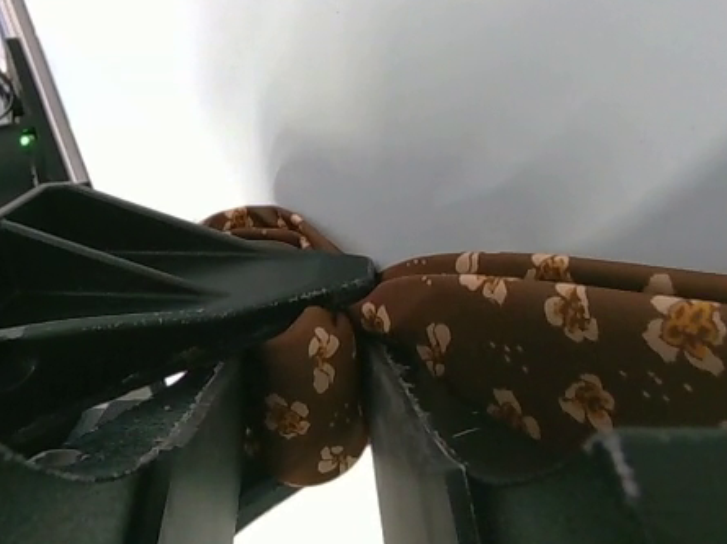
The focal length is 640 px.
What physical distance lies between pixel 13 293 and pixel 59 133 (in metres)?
0.329

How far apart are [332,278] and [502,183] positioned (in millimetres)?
40

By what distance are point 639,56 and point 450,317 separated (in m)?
0.050

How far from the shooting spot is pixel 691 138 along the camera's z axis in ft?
0.287

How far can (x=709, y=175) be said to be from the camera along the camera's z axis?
8.7cm

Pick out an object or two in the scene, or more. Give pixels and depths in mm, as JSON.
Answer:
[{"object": "brown gold-flowered fabric necktie", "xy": [566, 347], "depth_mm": 95}]

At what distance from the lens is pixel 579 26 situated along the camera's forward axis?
96 mm

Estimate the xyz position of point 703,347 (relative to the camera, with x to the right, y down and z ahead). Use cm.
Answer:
(4.1, 0.9, 8.0)

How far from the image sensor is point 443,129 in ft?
0.409

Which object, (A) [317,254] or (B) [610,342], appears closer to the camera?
(B) [610,342]

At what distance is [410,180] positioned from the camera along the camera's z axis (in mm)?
137

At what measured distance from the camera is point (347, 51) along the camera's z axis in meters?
0.144

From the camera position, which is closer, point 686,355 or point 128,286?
point 686,355

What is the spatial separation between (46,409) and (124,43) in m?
0.214

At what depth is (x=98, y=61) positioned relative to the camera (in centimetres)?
31.2

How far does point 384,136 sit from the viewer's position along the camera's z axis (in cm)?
14.0

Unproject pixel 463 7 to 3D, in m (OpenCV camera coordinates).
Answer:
(0.018, -0.047, 0.113)

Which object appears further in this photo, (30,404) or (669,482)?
(30,404)
